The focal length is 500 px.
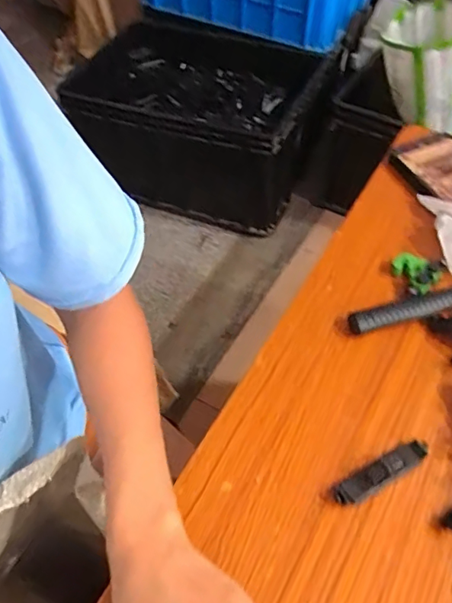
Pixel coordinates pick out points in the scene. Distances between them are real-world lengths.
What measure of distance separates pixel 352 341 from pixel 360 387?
0.044 m

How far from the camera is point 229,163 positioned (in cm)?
139.1

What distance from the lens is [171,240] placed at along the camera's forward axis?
148.1 centimetres

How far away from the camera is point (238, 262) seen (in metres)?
1.379

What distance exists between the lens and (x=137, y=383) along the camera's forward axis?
14.56 inches

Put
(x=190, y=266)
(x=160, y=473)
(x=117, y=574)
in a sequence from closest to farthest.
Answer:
(x=117, y=574)
(x=160, y=473)
(x=190, y=266)

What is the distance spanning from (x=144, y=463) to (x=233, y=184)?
1.166 metres

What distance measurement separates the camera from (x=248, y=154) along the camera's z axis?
134.2 centimetres

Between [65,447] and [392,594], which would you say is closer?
[392,594]

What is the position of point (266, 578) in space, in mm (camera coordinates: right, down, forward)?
(27, 185, 326)

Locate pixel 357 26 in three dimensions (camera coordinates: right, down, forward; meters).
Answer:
(0.432, -0.905, 1.692)

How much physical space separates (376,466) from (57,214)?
0.274m

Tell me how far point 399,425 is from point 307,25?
134.3 cm

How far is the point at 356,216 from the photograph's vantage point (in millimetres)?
528

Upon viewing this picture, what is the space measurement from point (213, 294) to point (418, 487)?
1.029m

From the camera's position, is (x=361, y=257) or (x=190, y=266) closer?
(x=361, y=257)

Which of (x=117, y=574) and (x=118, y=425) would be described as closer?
(x=117, y=574)

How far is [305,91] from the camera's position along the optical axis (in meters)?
1.530

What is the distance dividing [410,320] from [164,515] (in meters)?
0.264

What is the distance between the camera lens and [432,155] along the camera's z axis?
0.575 m

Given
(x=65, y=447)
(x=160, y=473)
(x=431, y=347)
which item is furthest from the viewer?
(x=431, y=347)

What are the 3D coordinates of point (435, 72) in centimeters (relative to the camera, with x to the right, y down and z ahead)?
(43.7, -47.5, 106.5)

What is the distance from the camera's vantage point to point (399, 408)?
0.397 m
